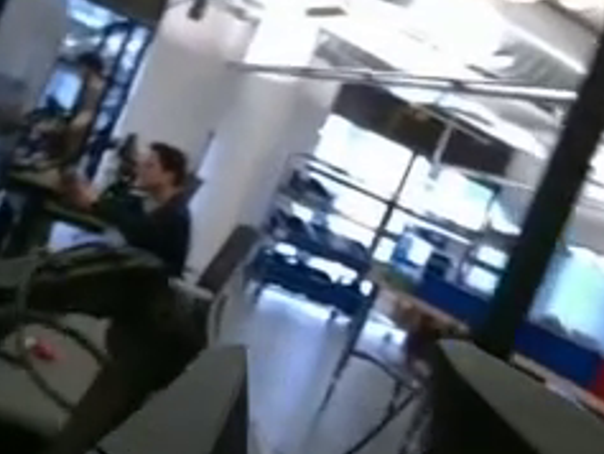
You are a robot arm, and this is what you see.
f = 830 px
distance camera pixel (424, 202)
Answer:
5589 millimeters
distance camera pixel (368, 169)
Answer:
5579 millimeters
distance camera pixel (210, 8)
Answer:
5487 millimeters
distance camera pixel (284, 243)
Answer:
5584 millimeters
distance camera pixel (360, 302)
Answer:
5610 millimeters
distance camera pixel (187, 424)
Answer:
80 millimeters
